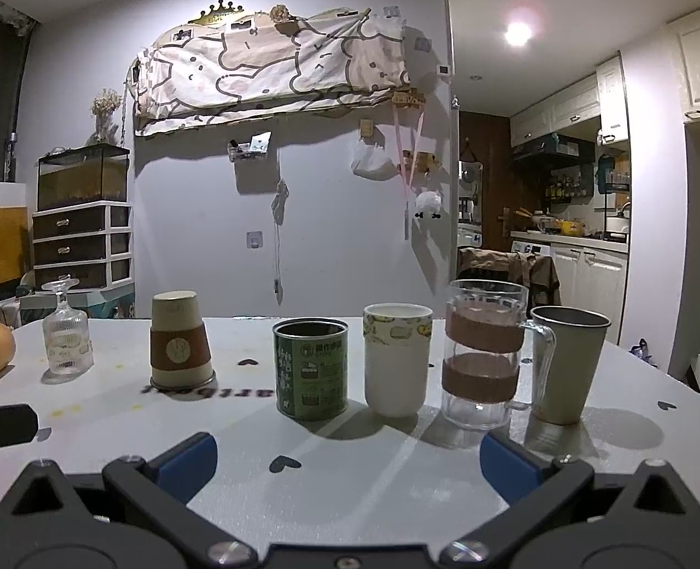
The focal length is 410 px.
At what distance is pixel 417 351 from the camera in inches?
13.73

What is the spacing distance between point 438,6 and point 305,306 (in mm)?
1190

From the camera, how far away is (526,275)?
1.41 metres

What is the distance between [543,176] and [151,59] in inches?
126.88

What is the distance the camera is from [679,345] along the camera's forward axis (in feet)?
4.29

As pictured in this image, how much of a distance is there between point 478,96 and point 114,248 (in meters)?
2.74

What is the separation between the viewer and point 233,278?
1.34 meters

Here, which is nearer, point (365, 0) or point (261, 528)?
point (261, 528)

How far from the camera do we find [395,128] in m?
1.26

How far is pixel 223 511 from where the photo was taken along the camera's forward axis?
22.6 cm

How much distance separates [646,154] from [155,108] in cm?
206.2

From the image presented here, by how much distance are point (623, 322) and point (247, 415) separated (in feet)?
6.56

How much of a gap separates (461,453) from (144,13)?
174.6 cm

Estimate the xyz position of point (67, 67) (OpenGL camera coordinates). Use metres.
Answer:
(-1.139, 0.935, -1.191)

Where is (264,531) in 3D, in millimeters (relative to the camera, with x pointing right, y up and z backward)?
(-53, -148, -210)

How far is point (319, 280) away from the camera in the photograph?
1.34 metres

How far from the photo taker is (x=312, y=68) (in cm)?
120.4

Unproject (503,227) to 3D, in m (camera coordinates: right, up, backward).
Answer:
(1.315, 0.516, -3.332)

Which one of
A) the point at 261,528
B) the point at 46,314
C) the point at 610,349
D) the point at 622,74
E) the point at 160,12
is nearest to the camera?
the point at 261,528

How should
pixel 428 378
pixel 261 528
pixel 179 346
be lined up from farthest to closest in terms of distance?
pixel 428 378 → pixel 179 346 → pixel 261 528

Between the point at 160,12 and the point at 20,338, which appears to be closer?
the point at 20,338

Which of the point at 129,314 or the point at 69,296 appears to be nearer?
the point at 69,296

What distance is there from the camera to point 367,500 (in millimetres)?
245
